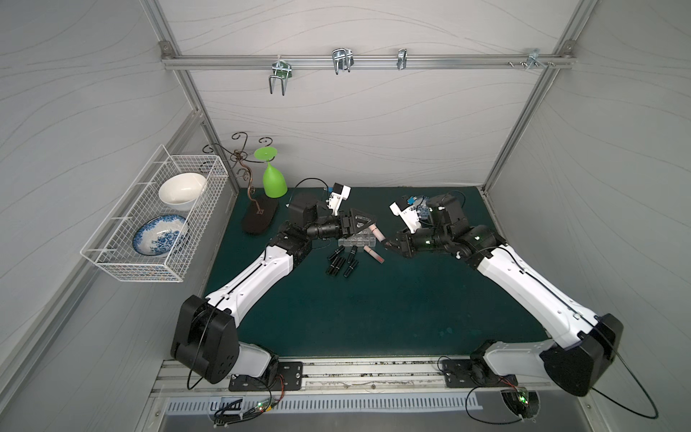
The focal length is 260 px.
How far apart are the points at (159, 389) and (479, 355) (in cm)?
86.1
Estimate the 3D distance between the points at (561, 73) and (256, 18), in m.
0.968
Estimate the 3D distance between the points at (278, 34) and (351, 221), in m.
0.612
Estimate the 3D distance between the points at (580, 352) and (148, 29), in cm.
121.7
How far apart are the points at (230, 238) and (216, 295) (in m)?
0.665
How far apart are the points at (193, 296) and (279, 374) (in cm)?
43.9
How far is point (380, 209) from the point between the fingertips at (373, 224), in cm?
6.4
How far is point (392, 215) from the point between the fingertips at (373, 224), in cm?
7.0
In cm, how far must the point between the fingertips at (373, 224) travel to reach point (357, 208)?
7.9
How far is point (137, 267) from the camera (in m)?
0.552
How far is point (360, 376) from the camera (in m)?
0.763
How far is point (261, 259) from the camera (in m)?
0.541
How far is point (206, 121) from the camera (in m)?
0.968
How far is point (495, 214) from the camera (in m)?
1.209
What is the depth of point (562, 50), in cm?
80.3
